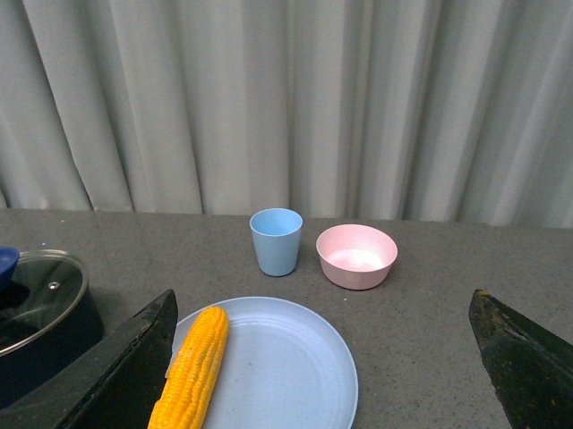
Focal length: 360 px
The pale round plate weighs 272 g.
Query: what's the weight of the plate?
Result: The plate weighs 272 g.
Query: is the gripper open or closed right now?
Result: it's open
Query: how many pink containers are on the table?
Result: just one
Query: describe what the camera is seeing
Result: A gray tabletop with a toy ear of corn on a pale plate, a blue cup, a pink bowl and a dark lidded pot, with a light curtain behind and dark gripper fingers at the edges.
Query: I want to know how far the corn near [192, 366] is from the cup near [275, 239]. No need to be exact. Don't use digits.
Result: Twenty centimetres
